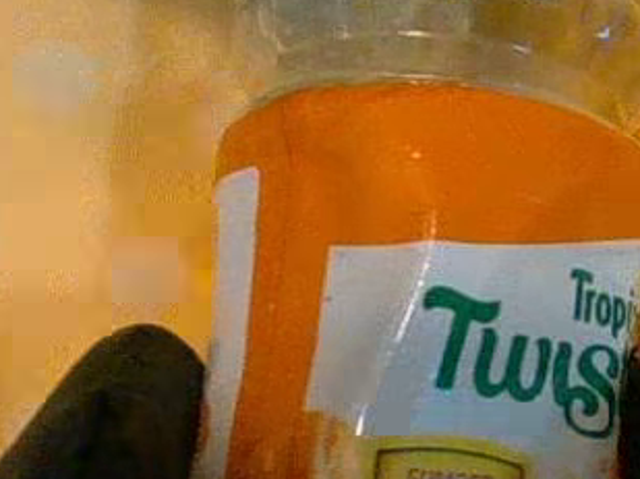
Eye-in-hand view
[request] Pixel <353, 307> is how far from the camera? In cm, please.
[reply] 7.7
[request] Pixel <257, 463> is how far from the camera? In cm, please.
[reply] 7.8
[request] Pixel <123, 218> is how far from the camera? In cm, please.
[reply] 11.4
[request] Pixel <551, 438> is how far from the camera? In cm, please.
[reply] 7.8
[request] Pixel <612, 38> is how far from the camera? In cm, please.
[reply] 9.3
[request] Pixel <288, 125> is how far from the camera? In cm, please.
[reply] 8.4
